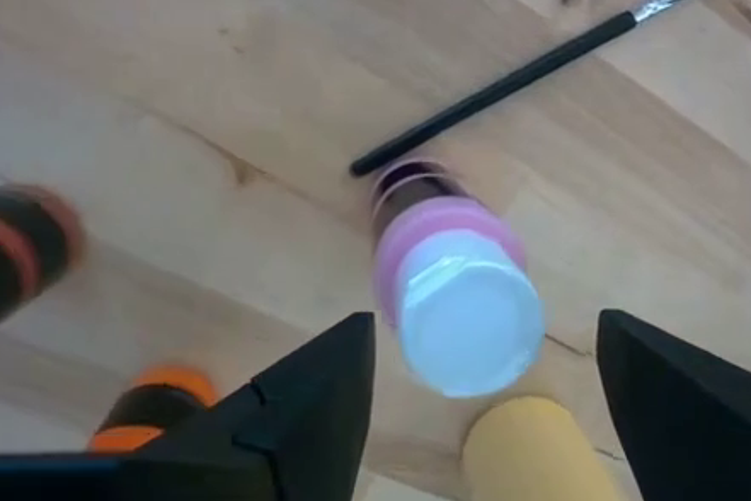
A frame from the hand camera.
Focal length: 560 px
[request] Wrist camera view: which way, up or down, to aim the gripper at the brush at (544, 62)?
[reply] Up
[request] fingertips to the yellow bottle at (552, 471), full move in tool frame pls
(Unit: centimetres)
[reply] 2.5 cm to the right, 8.1 cm down, 5.2 cm forward
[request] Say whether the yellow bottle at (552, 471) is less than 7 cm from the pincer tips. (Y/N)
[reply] N
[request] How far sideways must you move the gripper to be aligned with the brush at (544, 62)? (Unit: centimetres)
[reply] 2.1 cm to the right
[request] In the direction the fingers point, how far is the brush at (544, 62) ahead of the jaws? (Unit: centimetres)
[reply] About 9.6 cm
